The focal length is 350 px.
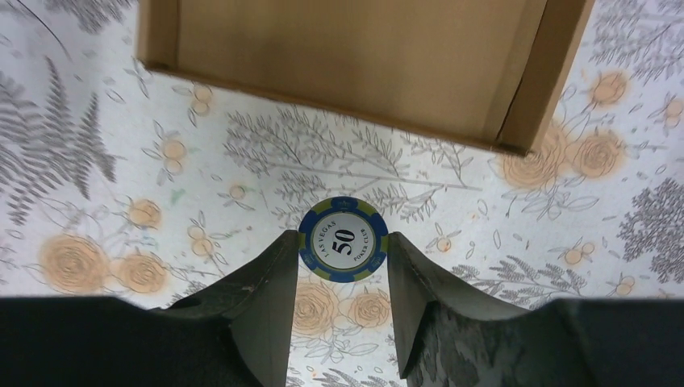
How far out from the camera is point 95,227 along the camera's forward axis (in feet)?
0.683

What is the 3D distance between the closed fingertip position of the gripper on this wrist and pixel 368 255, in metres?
0.013

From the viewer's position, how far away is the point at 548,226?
22.4 cm

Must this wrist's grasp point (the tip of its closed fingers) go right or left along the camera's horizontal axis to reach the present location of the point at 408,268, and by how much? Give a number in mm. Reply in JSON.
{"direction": "right", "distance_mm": 19}

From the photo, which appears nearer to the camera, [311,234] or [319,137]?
[311,234]

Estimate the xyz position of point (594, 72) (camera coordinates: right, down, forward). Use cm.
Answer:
(14.6, -7.3, 20.1)

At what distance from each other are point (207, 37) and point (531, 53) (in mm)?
178

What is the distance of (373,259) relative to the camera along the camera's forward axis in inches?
5.91

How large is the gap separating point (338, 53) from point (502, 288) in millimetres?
182

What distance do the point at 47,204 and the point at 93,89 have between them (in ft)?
0.245

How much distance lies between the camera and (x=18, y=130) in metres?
0.192

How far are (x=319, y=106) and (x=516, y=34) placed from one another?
0.389ft

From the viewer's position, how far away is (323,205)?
0.145 m

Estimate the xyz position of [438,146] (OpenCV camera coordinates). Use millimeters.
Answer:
(55, -30, 207)

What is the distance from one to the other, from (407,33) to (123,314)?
0.191 m

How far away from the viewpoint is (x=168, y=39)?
0.572 ft

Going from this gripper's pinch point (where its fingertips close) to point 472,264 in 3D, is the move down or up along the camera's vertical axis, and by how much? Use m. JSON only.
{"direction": "down", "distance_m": 0.026}

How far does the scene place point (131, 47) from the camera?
0.185 metres

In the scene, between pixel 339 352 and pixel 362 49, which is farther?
pixel 339 352

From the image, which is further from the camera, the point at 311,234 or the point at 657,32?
the point at 657,32

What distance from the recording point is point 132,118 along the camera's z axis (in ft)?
0.637

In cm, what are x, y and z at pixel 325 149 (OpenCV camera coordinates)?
(-1.2, -2.8, 20.4)

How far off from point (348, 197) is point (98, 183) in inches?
6.14

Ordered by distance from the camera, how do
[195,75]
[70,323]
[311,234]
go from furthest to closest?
[195,75]
[311,234]
[70,323]

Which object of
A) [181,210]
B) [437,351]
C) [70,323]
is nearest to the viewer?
[70,323]

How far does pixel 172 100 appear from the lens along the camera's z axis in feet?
0.633

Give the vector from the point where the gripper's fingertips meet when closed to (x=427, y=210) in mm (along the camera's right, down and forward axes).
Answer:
(52, -10, 67)
